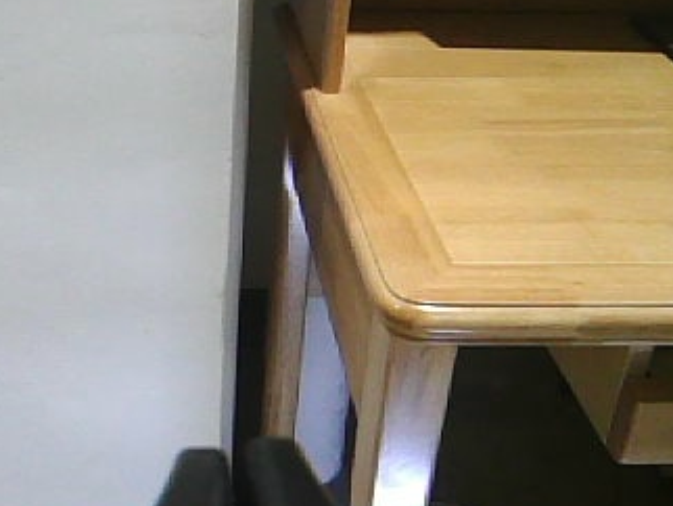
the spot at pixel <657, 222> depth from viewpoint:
640 millimeters
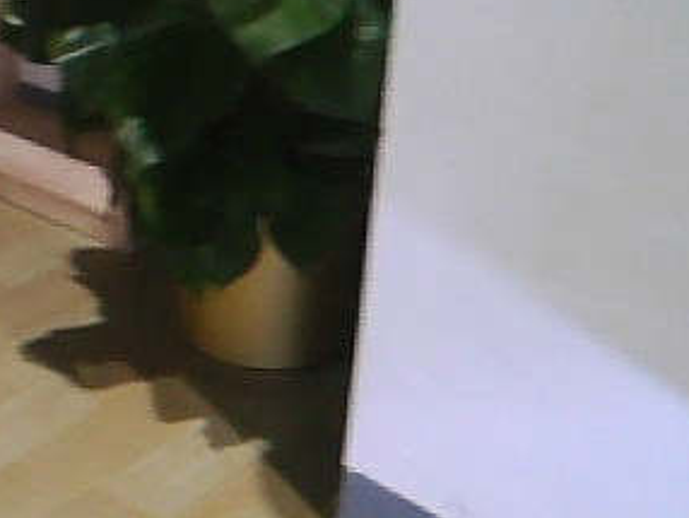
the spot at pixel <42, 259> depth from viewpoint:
2184 millimeters
